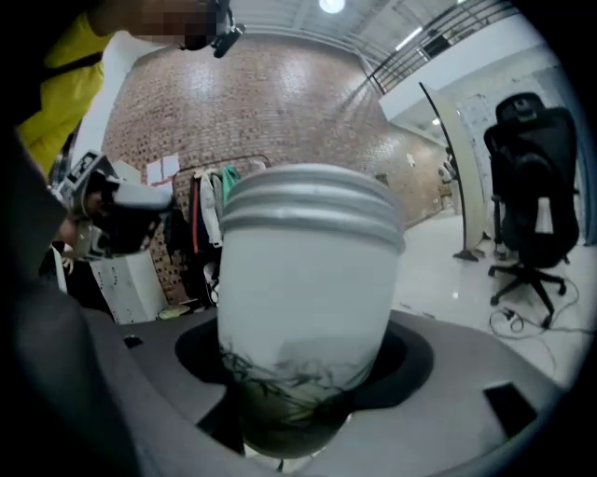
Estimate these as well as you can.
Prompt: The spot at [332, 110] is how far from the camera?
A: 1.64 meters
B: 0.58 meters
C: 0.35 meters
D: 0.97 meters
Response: A

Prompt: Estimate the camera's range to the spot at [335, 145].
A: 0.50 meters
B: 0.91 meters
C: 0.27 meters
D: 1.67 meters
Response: D

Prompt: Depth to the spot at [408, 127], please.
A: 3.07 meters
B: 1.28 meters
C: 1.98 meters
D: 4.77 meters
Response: C

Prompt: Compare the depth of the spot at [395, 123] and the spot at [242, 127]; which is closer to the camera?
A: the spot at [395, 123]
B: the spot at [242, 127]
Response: B

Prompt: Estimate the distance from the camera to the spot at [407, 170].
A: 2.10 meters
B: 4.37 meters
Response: A

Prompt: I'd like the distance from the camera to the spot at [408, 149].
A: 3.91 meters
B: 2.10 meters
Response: B

